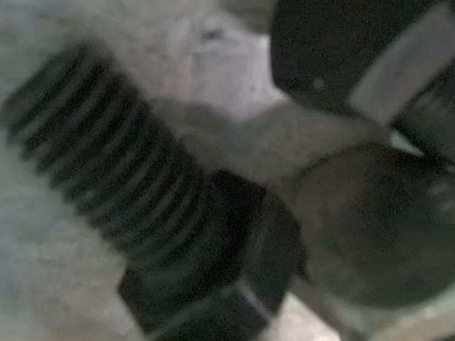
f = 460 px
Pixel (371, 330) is 23 millimetres above the work surface.
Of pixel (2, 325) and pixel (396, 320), pixel (2, 325) is lower.
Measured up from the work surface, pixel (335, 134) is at 0 millimetres.
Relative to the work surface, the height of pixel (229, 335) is 22 millimetres.
